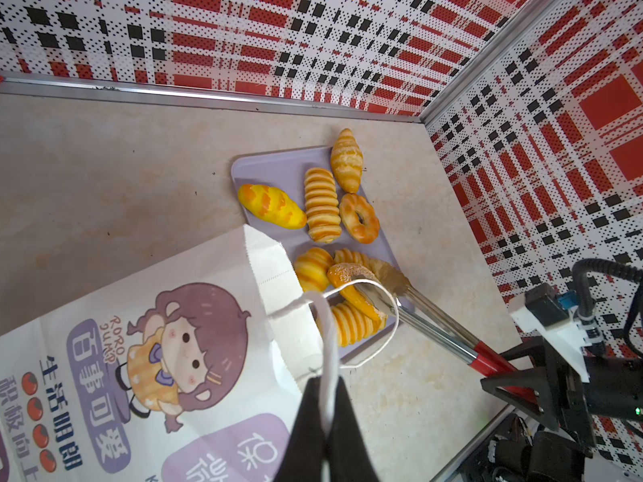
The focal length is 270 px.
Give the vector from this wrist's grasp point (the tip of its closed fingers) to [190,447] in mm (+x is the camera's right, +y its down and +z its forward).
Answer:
(-74, 58, 59)

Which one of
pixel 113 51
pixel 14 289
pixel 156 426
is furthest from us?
pixel 113 51

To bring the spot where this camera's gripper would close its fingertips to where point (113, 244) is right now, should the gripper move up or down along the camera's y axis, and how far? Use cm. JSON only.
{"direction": "up", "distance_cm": 4.6}

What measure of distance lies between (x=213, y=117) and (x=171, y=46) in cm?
11.7

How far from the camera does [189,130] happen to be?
48.1 cm

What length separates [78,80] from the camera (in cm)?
44.4

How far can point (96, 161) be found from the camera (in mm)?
400

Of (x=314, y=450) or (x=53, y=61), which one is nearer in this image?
(x=314, y=450)

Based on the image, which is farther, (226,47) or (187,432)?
(226,47)

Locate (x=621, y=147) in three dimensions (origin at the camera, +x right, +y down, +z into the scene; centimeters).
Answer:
(60.0, -17.4, 53.1)

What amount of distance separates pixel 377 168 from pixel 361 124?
0.408 feet

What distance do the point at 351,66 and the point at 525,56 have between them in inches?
16.53

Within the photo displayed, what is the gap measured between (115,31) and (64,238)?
0.305 m

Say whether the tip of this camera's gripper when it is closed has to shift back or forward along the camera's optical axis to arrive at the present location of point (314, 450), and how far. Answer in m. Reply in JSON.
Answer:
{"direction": "back", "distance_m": 0.031}

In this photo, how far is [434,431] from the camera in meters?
0.492

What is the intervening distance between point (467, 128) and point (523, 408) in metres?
0.690

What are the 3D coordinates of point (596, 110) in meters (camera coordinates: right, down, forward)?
(0.571, -0.253, 0.553)

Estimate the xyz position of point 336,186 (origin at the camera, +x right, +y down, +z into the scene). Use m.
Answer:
(0.032, -0.109, 0.579)

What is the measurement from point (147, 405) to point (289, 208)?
0.344m

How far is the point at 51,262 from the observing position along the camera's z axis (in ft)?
1.116

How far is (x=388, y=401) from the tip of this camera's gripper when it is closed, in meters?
0.448

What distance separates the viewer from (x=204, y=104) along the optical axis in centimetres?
51.7

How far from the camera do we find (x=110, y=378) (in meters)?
0.159

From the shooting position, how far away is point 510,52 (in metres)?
0.661

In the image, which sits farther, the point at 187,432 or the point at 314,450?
the point at 187,432

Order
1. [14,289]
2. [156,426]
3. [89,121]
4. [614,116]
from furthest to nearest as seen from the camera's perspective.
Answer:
[614,116]
[89,121]
[14,289]
[156,426]

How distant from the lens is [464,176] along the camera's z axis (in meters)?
0.806
